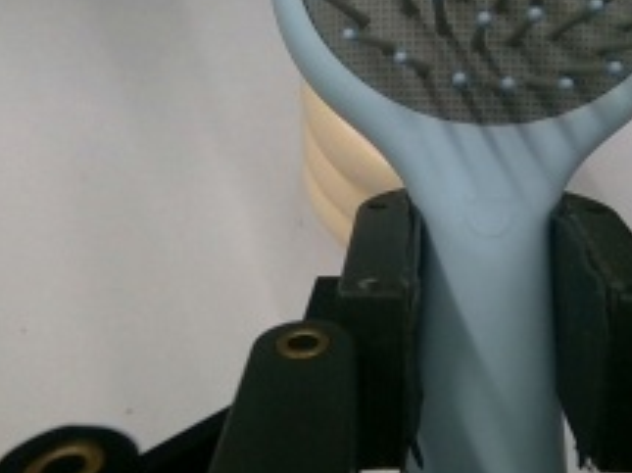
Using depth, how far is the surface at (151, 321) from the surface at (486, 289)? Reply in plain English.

Around 22.8 centimeters.

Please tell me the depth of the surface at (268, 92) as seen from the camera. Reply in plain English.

I'd estimate 34.0 centimeters.

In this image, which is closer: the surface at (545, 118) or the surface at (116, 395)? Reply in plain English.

Looks like the surface at (545, 118).

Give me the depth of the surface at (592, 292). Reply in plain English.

I'd say 7.5 centimeters.

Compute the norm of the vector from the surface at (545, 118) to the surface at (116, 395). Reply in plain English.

That's roughly 23.9 centimeters.

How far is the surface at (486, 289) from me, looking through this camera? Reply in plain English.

9.1 centimeters or so.

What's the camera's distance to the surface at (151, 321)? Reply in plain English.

Roughly 29.6 centimeters.

